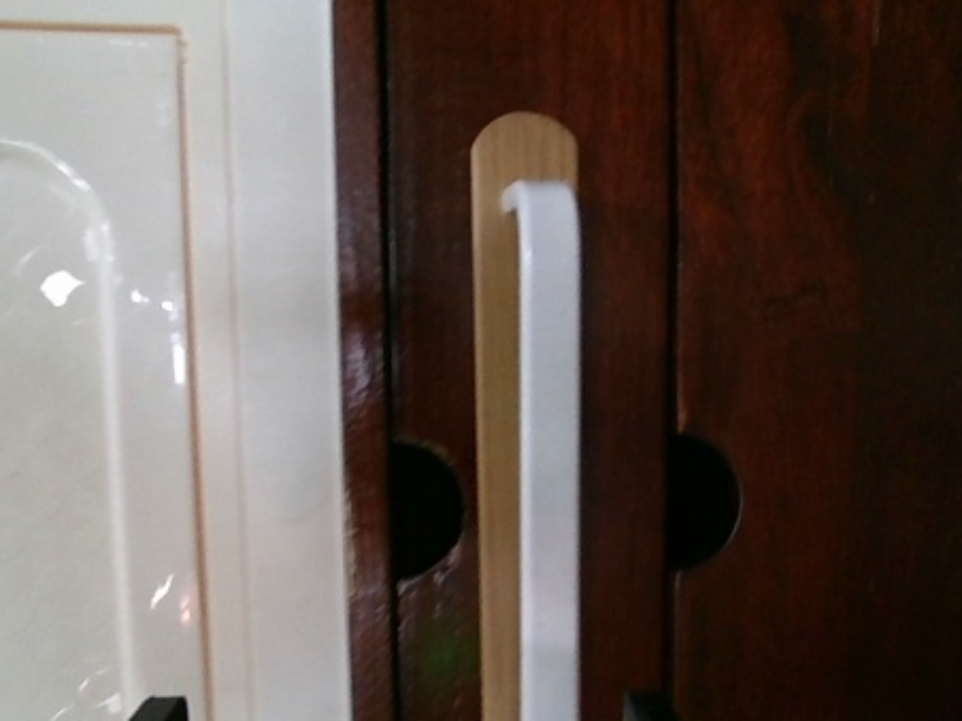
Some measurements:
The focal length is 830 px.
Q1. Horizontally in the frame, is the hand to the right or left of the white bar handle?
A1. left

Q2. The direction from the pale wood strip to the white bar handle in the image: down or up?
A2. down

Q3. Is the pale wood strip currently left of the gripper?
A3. no

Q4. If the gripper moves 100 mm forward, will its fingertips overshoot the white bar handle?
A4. yes

